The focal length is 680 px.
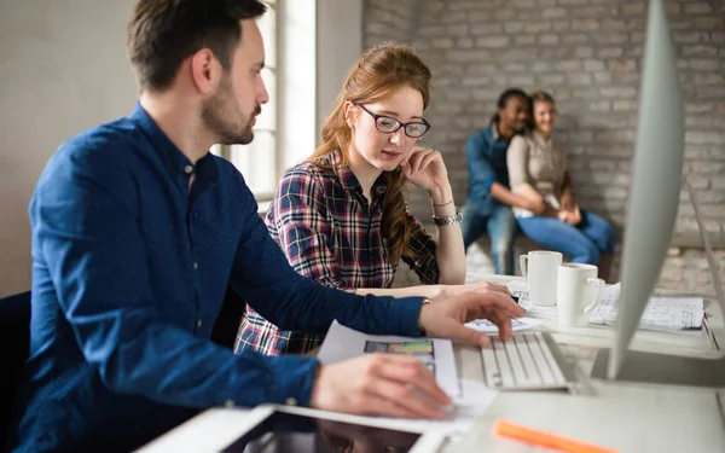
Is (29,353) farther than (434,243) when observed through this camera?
No

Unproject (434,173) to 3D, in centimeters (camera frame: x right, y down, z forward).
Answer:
(20, -15, 186)

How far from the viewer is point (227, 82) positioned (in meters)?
1.00

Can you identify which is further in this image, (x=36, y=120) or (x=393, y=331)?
(x=36, y=120)

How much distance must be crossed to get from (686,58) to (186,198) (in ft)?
15.2

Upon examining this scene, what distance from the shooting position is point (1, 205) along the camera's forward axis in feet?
5.95

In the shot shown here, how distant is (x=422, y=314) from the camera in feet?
3.59

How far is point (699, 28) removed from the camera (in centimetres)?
468

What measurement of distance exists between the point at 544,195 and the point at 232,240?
12.4 feet

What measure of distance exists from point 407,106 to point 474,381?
90 centimetres

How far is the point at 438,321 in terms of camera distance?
1071 mm

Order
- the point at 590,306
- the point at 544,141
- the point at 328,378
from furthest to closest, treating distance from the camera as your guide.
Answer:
the point at 544,141
the point at 590,306
the point at 328,378

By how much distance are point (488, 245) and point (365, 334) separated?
152 inches

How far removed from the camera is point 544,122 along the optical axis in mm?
4656

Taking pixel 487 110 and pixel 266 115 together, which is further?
pixel 487 110

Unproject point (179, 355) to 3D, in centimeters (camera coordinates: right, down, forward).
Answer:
(-21, 15, 76)

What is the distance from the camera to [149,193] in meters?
0.92

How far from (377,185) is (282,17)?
7.78 feet

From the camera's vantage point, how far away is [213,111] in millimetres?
1011

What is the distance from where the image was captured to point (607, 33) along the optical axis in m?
4.86

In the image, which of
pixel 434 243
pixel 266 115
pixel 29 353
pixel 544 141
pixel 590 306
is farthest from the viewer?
pixel 544 141

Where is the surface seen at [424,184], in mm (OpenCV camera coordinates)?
(168, -114, 1828)

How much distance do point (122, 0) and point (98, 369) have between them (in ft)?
5.51
